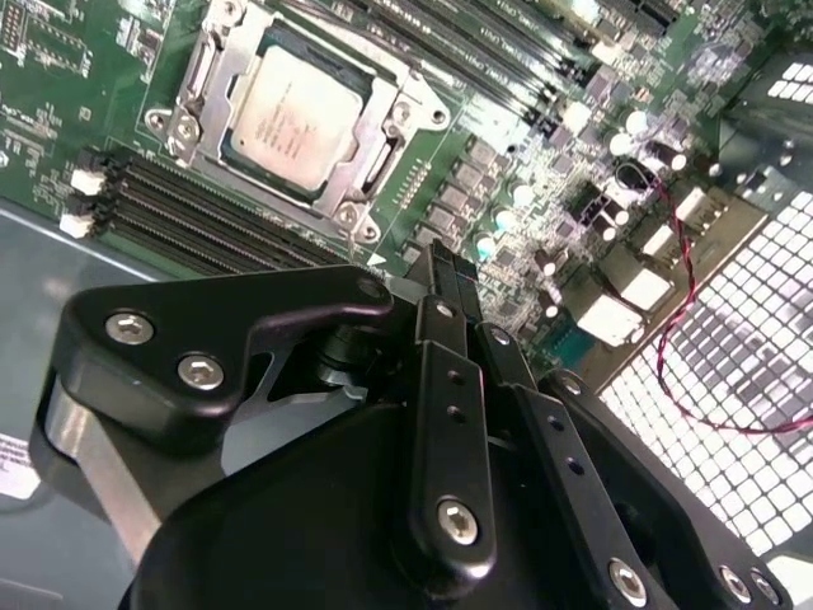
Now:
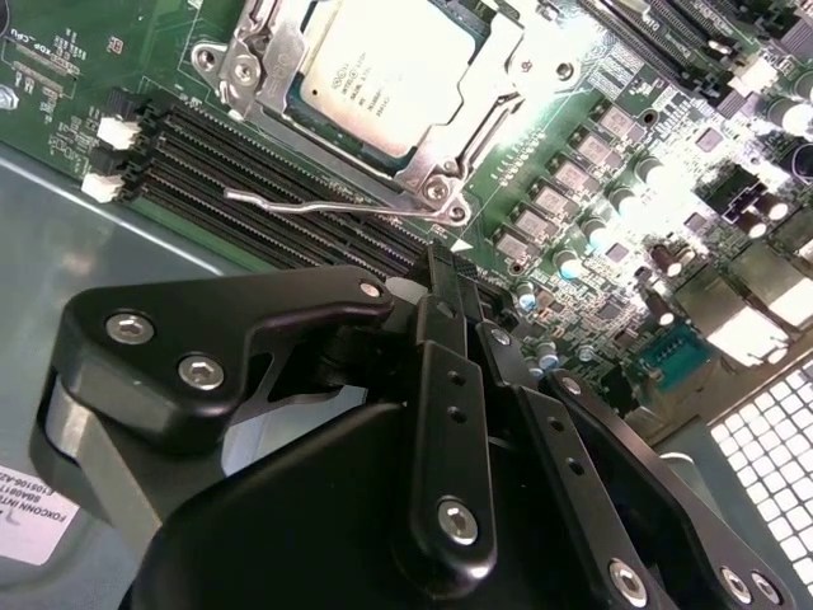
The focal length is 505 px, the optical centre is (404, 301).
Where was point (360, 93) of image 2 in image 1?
[277, 141]
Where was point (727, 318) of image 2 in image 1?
[589, 306]
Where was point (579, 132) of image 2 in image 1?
[457, 163]
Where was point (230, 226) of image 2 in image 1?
[184, 253]
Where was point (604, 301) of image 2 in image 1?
[503, 301]
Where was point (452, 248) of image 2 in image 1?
[369, 262]
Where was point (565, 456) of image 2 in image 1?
on the gripper
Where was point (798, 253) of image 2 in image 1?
[643, 251]
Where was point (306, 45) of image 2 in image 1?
[232, 107]
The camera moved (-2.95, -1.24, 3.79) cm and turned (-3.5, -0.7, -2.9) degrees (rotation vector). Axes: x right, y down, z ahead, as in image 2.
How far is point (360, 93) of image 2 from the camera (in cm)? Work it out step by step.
Match in image 1: (277, 141)
Lens distortion: small
Corrected for the turn = (277, 141) rotated by (3.5, 0.7, 2.9) degrees = (290, 101)
Parallax in x = 290 - 360 = -70 px
Pixels from centre = 290 - 404 = -114 px
Depth = (focal length * move right - pixels from centre * move ahead) / parallax = (505 * (-2.95) - (-114) * 3.79) / (-70) = (-1489.75 - (-432.06)) / (-70) = -1057.69 / (-70) = 15.1 cm
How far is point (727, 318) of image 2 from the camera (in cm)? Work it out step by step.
Match in image 1: (589, 306)
Lens distortion: small
Corrected for the turn = (589, 306) rotated by (3.5, 0.7, 2.9) degrees = (596, 285)
Parallax in x = 596 - 727 = -131 px
Pixels from centre = 596 - 404 = 192 px
Depth = (focal length * move right - pixels from centre * move ahead) / parallax = (505 * (-2.95) - 192 * 3.79) / (-131) = (-1489.75 - 727.68) / (-131) = -2217.43 / (-131) = 16.9 cm
